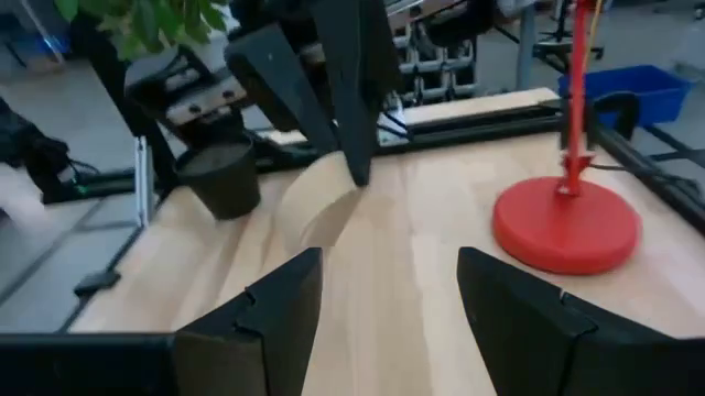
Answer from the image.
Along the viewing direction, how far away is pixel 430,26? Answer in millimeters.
About 185 millimeters
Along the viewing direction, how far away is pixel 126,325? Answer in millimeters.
About 414 millimeters
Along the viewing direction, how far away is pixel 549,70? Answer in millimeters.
About 2836 millimeters
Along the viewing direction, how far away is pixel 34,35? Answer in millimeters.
About 4480 millimeters
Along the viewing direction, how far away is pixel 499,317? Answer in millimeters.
About 81 millimeters
